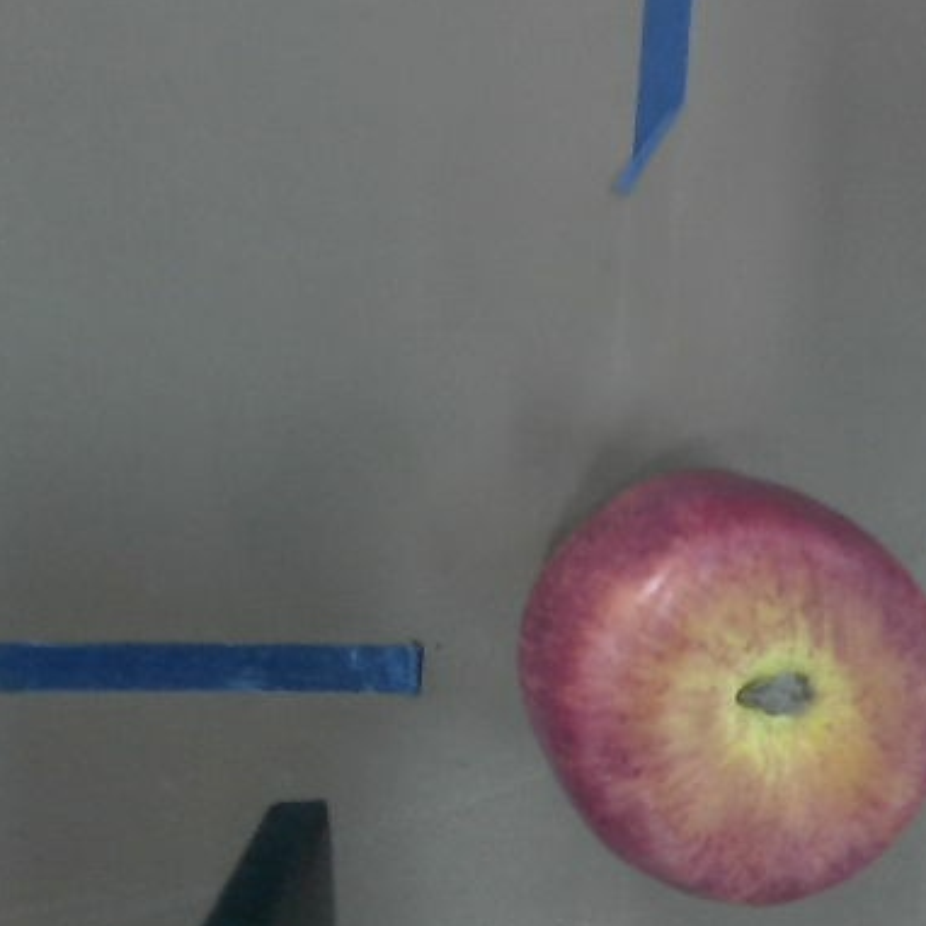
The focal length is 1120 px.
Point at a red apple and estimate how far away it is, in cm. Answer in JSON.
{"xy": [735, 667], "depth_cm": 19.2}
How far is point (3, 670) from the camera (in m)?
0.230
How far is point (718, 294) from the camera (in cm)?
24.7
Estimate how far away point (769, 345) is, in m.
0.249
